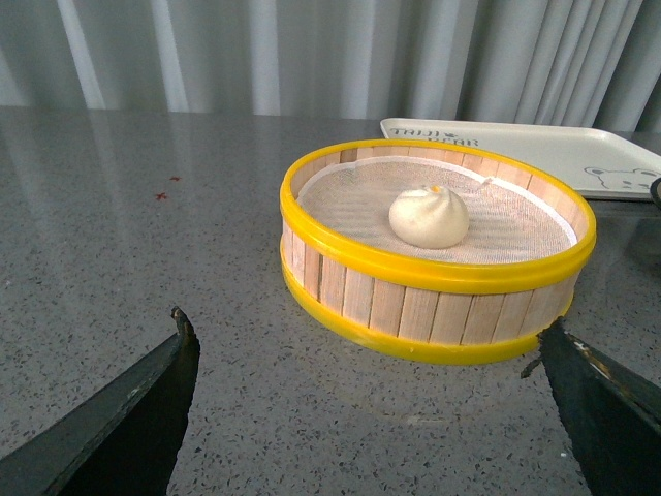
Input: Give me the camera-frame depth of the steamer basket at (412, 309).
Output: 9 inches.
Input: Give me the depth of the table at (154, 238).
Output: 14 inches.
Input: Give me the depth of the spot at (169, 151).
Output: 21 inches.
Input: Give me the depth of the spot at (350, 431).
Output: 8 inches.
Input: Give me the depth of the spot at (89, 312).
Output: 10 inches.
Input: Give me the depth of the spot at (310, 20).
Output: 26 inches.
